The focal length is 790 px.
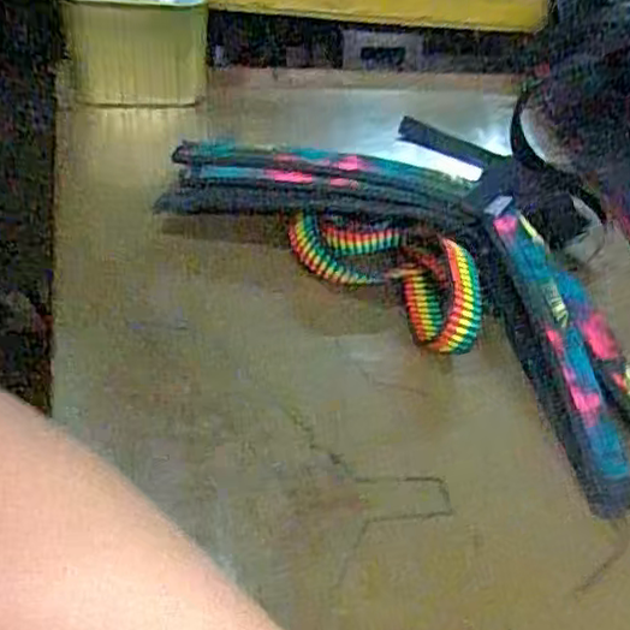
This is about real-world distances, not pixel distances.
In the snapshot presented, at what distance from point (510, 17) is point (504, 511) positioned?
0.446 metres

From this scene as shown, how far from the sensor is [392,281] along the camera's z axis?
485 millimetres

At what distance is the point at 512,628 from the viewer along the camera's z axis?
349 mm

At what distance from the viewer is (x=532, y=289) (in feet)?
1.511

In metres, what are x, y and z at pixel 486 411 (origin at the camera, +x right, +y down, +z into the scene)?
(0.095, 0.053, 0.426)

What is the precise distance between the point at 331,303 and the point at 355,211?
0.063 metres

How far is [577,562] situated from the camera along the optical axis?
372 millimetres

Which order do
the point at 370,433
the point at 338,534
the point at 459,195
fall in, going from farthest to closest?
the point at 459,195 → the point at 370,433 → the point at 338,534

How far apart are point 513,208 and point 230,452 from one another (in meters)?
0.232

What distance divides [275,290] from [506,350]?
5.67 inches

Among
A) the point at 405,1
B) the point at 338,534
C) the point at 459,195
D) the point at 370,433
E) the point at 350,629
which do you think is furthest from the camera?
the point at 405,1

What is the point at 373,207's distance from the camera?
494 millimetres

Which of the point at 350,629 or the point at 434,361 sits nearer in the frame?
the point at 350,629

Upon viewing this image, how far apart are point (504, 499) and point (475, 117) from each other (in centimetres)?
42.5

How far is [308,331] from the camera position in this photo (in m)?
0.464

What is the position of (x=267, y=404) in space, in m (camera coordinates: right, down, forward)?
(-0.026, 0.049, 0.430)

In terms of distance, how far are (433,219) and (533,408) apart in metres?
0.136

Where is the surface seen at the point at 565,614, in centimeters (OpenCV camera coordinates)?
(11.8, 14.1, 35.4)

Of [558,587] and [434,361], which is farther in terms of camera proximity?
[434,361]

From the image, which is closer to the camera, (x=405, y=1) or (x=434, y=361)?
(x=434, y=361)

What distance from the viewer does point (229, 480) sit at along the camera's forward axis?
394 millimetres

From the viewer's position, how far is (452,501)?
39.1 cm

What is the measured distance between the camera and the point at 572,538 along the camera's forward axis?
380mm
